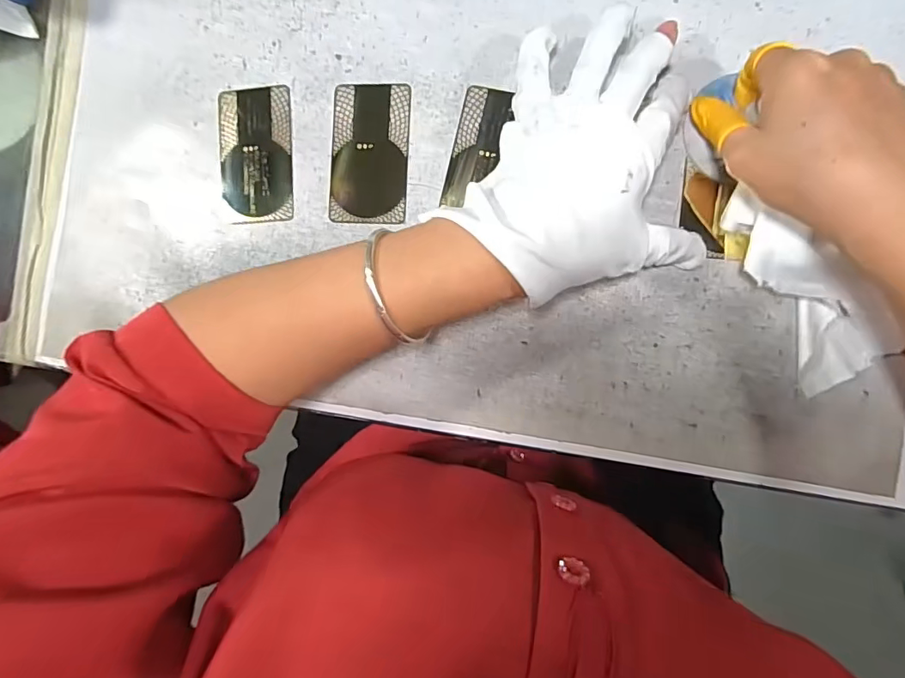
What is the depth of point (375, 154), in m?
0.312
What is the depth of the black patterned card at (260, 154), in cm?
32.7
